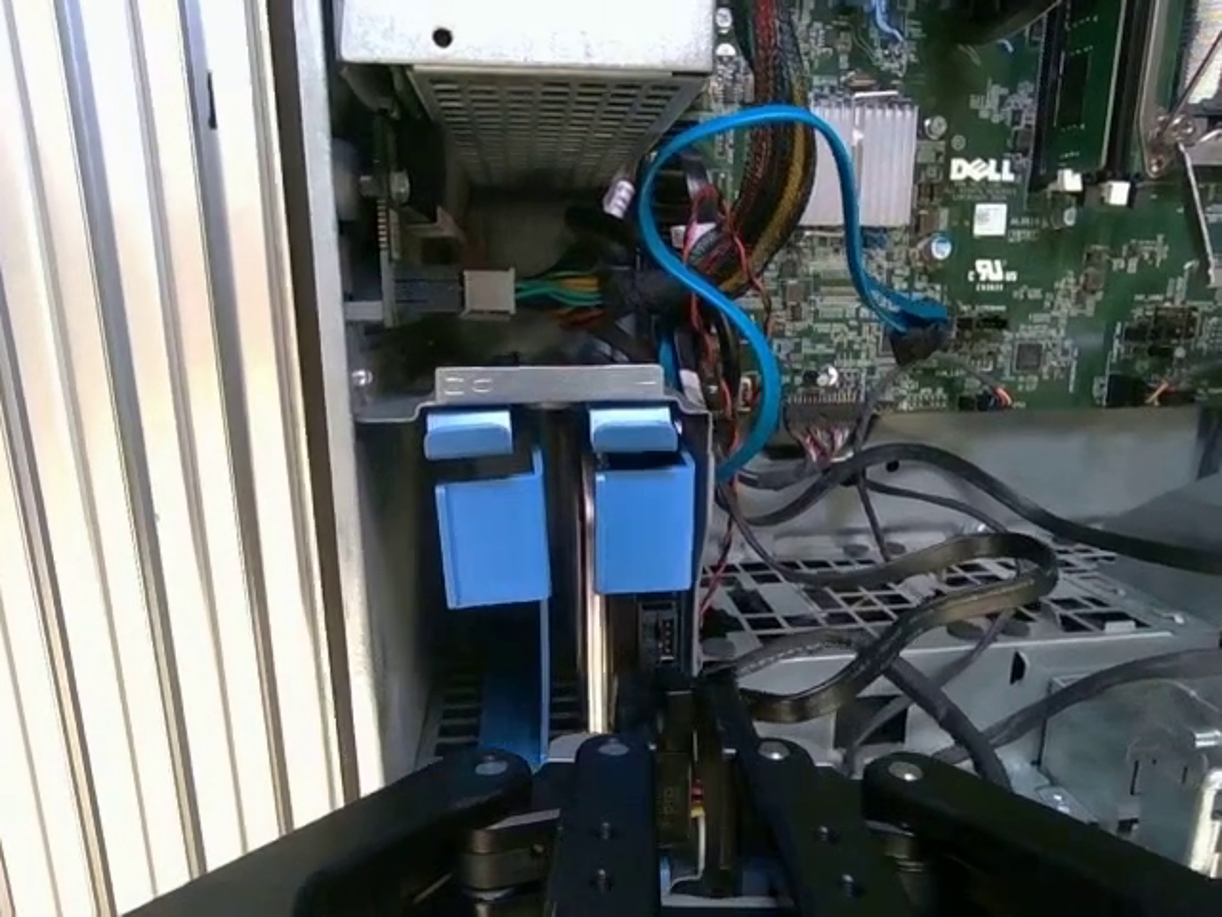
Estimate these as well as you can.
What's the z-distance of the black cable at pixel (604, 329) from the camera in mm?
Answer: I'd estimate 235 mm.
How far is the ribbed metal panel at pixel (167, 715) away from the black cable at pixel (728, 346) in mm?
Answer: It comes to 263 mm.
